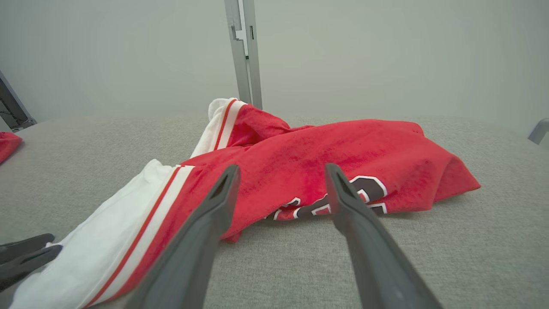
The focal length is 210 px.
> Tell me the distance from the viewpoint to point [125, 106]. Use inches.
about 31.9 in
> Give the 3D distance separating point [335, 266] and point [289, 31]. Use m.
about 0.621 m
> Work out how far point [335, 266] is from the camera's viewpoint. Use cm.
about 16.7 cm
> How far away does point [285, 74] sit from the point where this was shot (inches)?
about 26.5 in
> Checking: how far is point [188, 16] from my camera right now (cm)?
about 61.2 cm
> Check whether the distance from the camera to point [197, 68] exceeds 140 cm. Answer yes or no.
no
